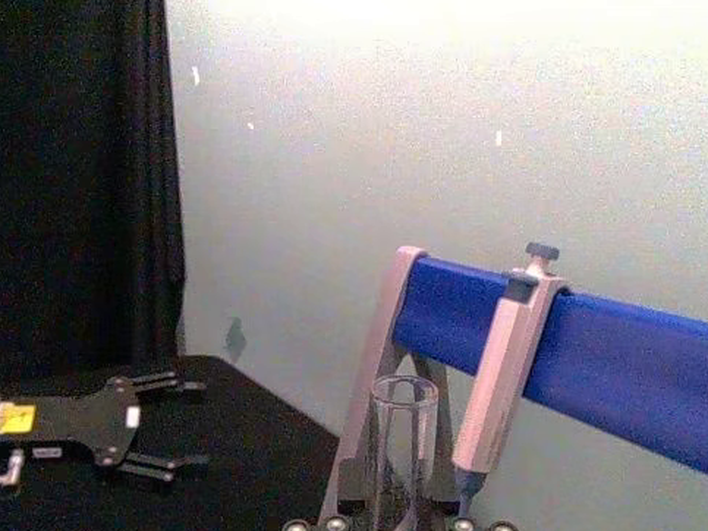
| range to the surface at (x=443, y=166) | 21.5in |
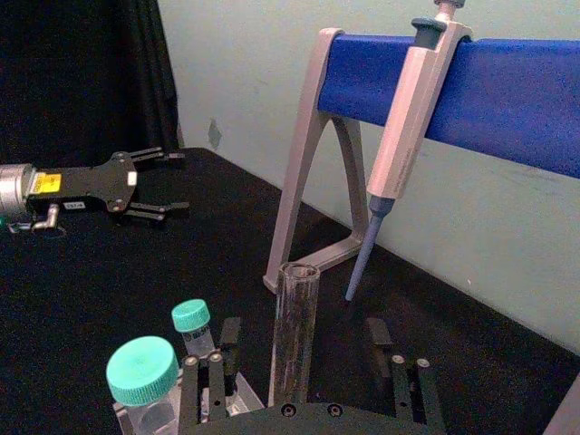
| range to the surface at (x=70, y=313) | 15.3in |
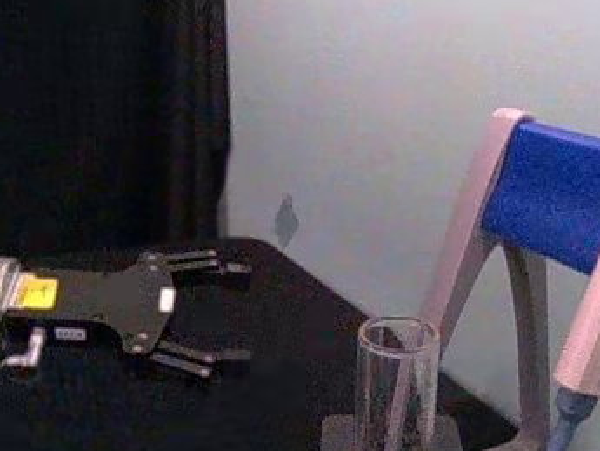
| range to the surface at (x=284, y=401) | 23.2in |
